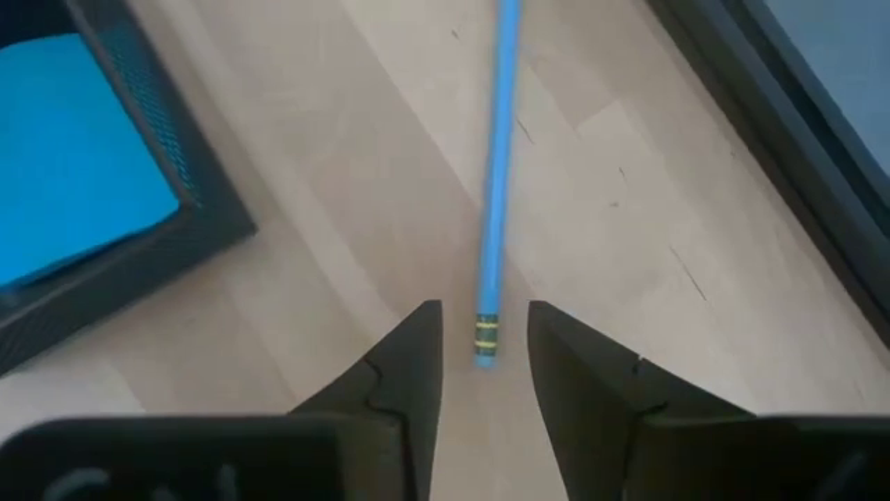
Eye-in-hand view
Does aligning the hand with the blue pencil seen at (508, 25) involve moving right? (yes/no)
Yes
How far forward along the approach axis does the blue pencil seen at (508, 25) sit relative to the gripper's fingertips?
90 mm
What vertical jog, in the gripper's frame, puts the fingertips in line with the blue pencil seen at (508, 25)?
Up by 75 mm
